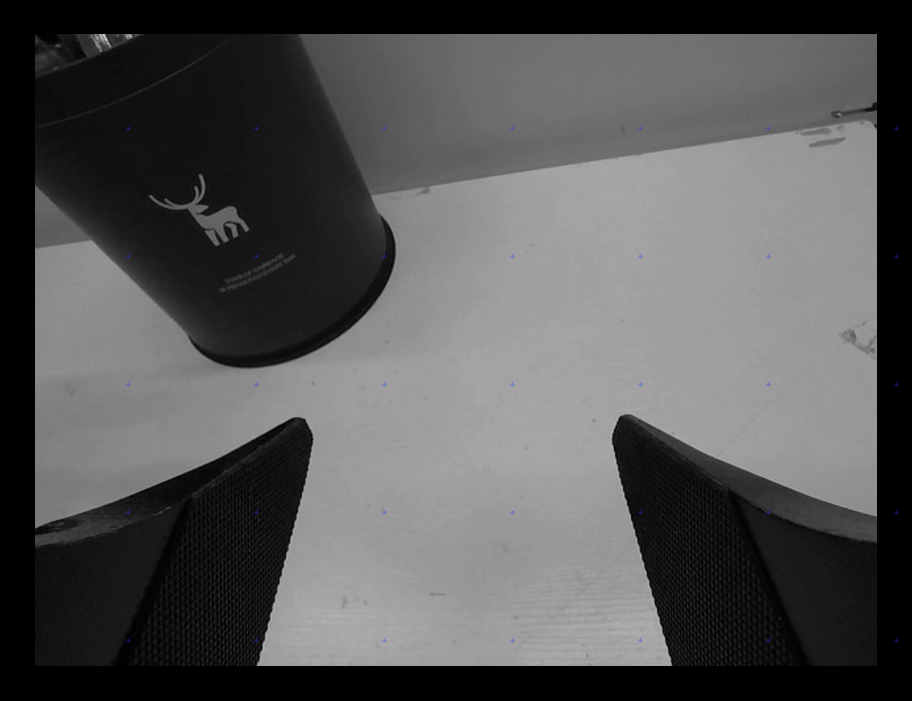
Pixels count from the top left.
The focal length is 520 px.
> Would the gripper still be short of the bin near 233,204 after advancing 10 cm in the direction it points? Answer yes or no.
yes
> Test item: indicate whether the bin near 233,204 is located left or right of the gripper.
left
